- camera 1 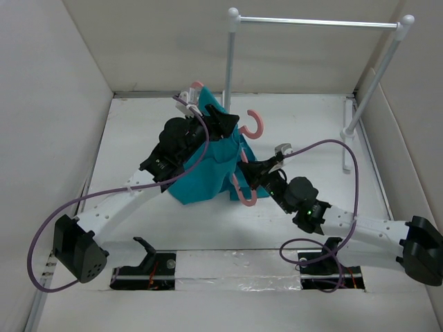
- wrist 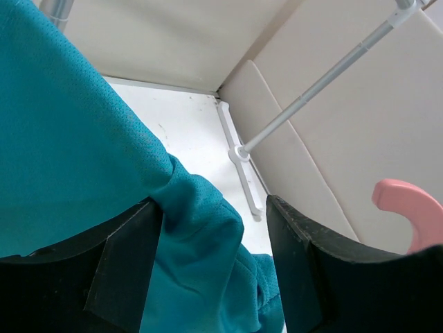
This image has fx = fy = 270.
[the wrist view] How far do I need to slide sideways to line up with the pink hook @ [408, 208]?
In the left-right direction, the pink hook @ [408, 208] is displaced from the claw by 0.098 meters to the right.
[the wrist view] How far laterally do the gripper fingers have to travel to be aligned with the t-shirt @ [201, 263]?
The lateral move that lines the hand up with the t-shirt @ [201, 263] is 0.006 meters to the left.
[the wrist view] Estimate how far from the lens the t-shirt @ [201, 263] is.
The t-shirt @ [201, 263] is at a depth of 0.147 meters.
